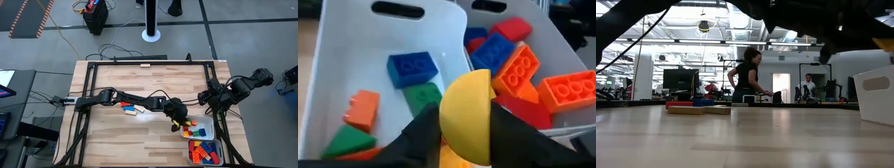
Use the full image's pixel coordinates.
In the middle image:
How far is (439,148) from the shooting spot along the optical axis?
0.089 meters

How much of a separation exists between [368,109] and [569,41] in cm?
47.6

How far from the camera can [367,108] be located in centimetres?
19.3

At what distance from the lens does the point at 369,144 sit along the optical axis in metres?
0.184

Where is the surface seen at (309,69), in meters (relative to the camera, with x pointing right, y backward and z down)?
(-0.140, -0.229, -0.014)

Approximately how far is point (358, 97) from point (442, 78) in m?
0.107

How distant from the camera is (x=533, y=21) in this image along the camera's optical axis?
1.083 feet

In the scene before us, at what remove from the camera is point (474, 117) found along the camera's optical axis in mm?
91

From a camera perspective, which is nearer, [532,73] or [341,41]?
[341,41]

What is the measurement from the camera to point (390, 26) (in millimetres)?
264

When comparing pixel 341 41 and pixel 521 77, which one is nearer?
pixel 341 41

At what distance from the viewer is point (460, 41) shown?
0.255m

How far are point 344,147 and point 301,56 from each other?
0.122 metres

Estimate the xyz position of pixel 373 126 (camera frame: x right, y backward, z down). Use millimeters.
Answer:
(-70, -219, 39)

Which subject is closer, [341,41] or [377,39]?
[341,41]

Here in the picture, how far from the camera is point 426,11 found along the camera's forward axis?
25.9 centimetres

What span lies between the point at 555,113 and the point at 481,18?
16.5 centimetres
